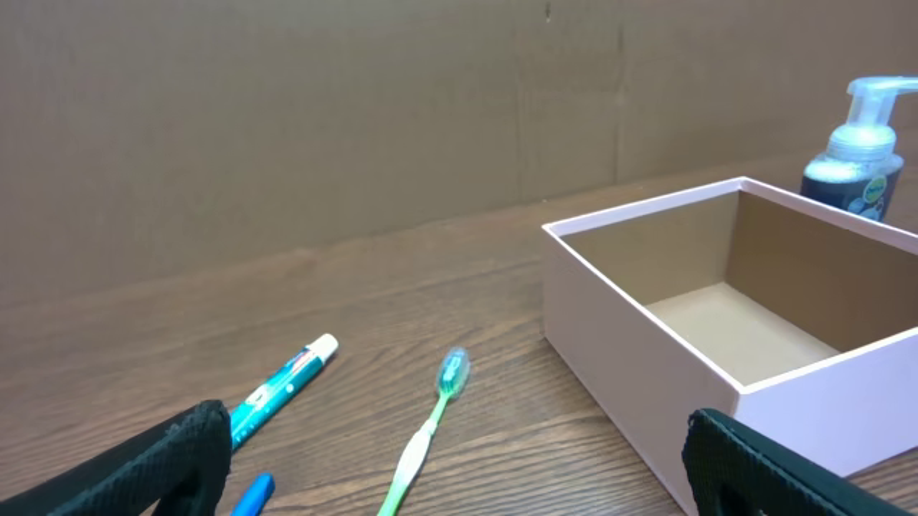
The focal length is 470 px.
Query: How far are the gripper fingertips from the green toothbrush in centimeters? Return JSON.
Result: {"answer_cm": 25.3}
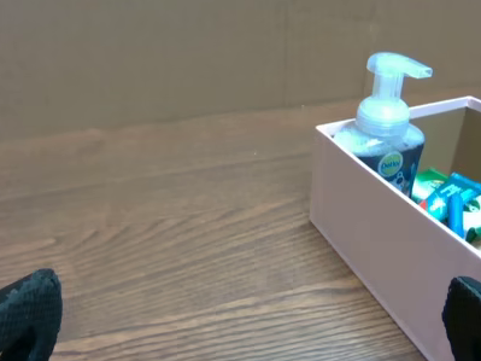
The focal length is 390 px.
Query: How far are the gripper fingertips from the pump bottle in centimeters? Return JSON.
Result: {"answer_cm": 24.7}
